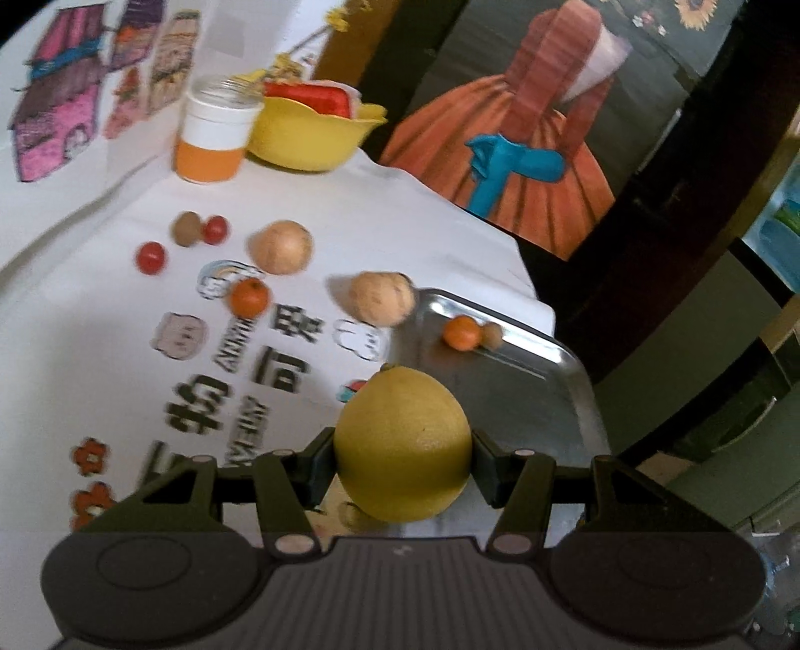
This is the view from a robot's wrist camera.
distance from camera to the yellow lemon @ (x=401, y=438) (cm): 11.7
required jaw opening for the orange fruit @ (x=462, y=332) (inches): 1.3
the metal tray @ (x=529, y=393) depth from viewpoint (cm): 32.5
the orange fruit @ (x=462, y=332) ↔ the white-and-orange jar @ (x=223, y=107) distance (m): 0.311
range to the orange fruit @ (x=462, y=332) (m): 0.310
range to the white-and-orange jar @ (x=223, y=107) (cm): 26.7
